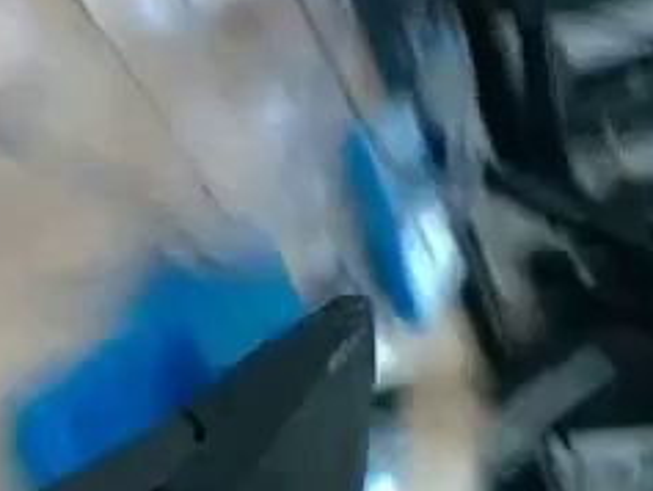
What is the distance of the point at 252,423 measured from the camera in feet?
0.244

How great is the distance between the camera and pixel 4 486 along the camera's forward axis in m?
0.252

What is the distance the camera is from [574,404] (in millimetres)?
476

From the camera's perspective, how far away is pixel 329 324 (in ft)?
0.320

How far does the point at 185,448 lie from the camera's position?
0.071 m

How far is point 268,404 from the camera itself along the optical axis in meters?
0.078

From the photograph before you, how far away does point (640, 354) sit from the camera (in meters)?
0.460
